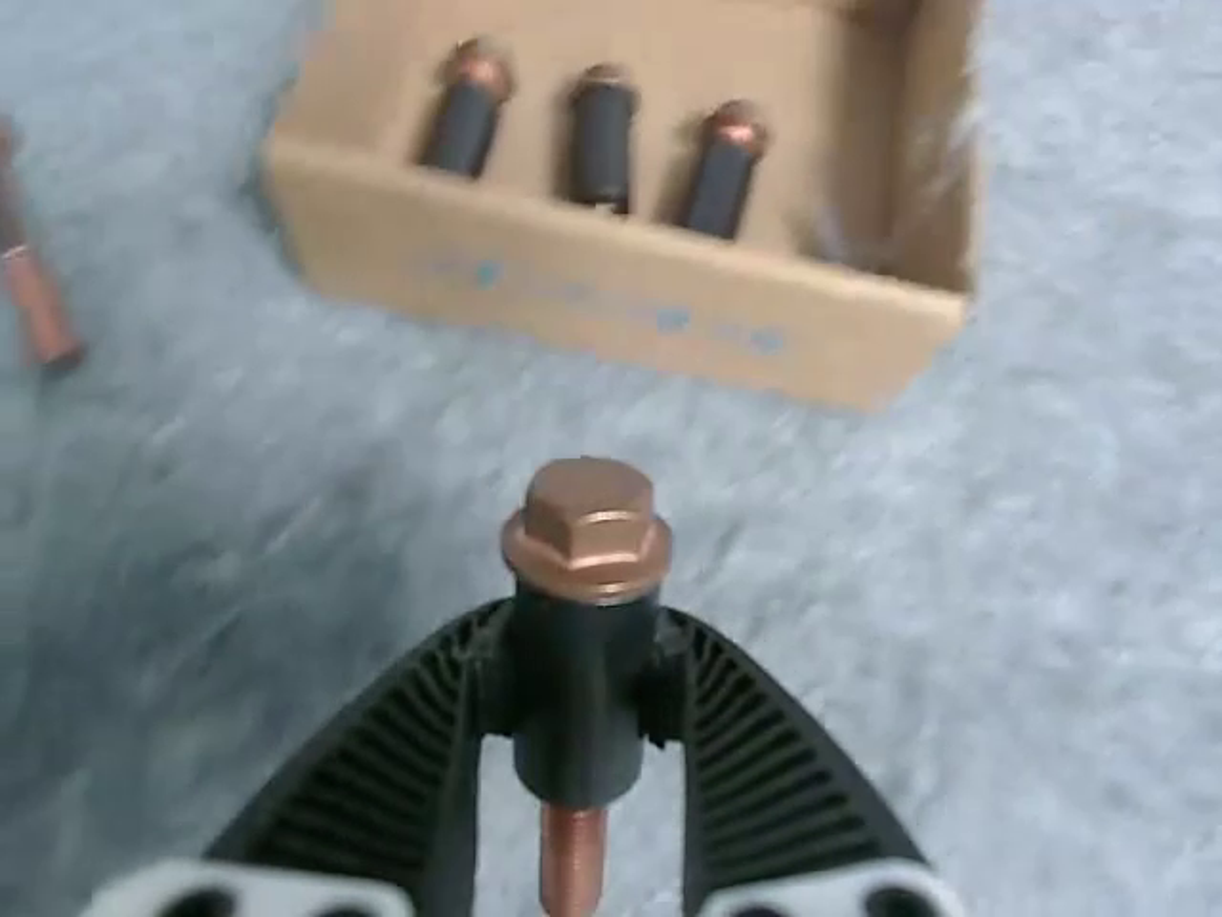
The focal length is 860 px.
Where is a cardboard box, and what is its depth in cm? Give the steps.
Position in the image: (611, 306)
Edges: (268, 205), (978, 205)
Apparent size = 978 - 268 = 710 px
True size ≈ 16.1 cm
Depth = focal length * true size / apparent size = 860 * 16.1 / 710 = 19.5 cm
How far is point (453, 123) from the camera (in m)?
0.231
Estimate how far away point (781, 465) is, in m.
0.223
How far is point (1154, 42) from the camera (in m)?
0.322
